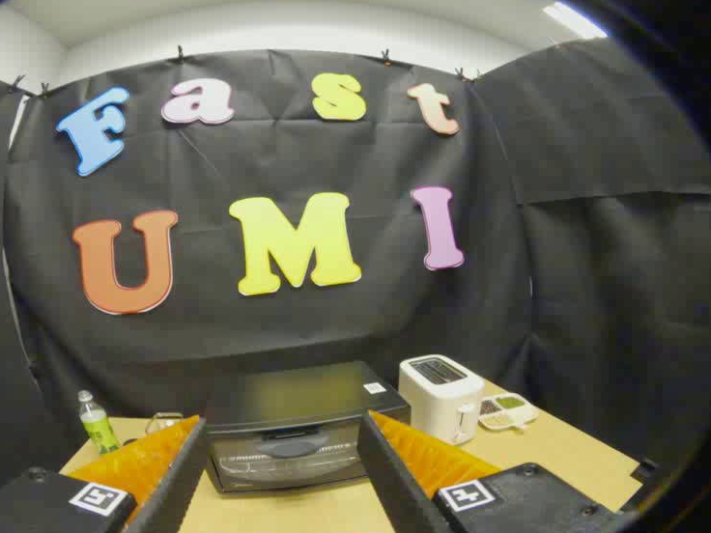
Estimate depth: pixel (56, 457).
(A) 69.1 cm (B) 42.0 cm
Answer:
B
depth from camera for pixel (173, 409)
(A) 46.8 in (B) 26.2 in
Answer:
B
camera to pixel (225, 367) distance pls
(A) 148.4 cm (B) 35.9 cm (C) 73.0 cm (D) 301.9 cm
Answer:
C
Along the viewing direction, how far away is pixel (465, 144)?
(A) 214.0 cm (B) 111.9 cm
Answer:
B
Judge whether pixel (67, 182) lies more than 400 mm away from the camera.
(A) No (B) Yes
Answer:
B
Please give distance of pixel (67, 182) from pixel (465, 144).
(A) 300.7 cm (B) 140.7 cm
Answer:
B
